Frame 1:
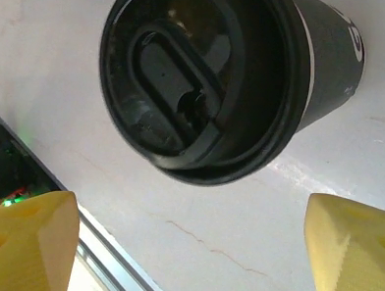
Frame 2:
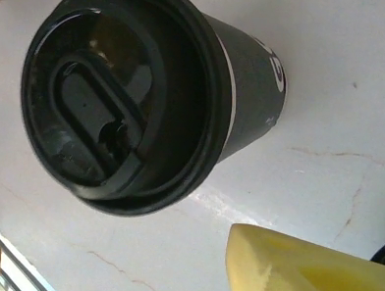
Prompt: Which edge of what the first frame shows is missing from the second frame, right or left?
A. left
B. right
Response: A

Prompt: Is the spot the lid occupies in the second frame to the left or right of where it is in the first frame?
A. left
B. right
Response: A

